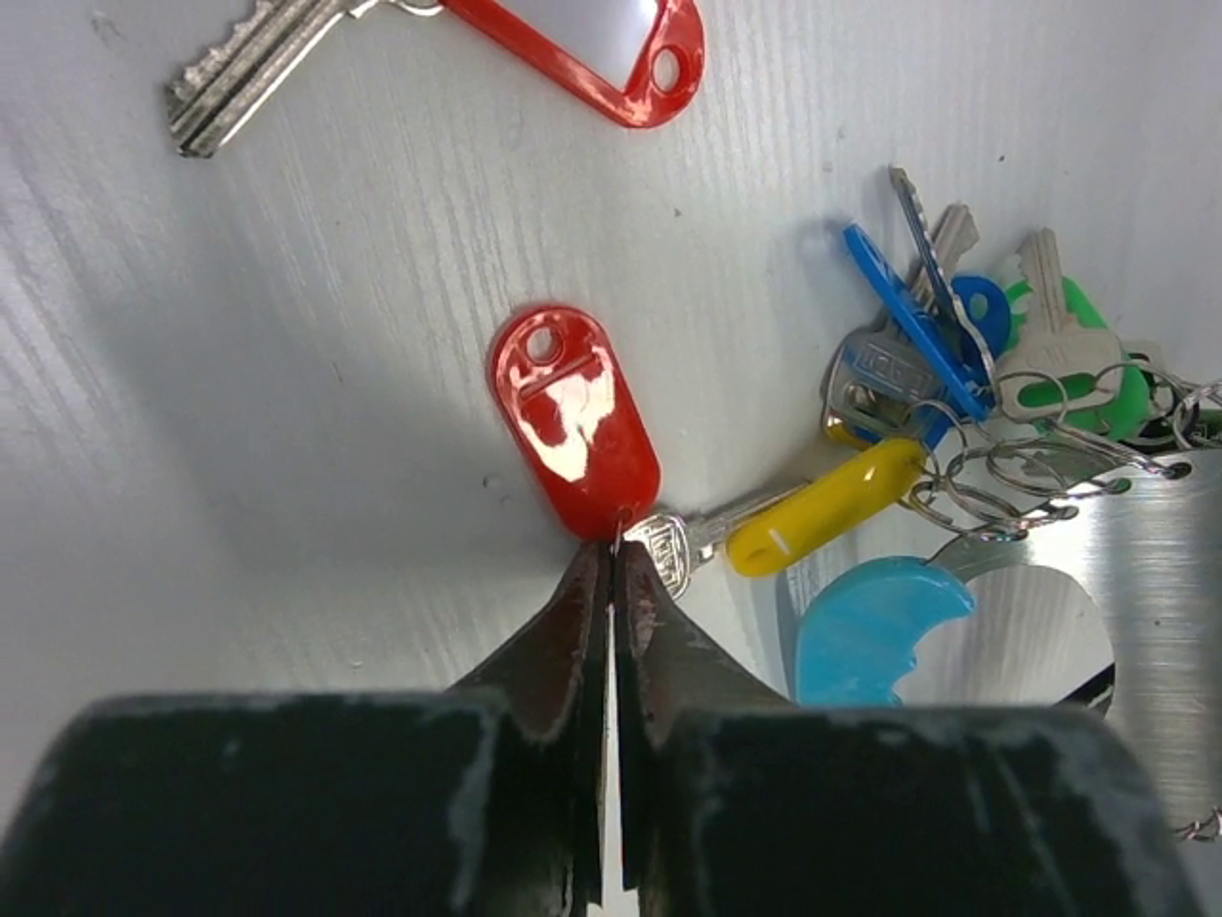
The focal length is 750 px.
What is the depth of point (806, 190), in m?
0.139
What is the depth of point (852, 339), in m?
0.159
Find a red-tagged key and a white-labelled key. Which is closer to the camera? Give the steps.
Red-tagged key: at (573, 411), depth ≈ 13.1 cm
White-labelled key: at (573, 29), depth ≈ 10.8 cm
Comparison: 10.8 < 13.1
Closer: white-labelled key
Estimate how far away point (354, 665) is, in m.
0.133
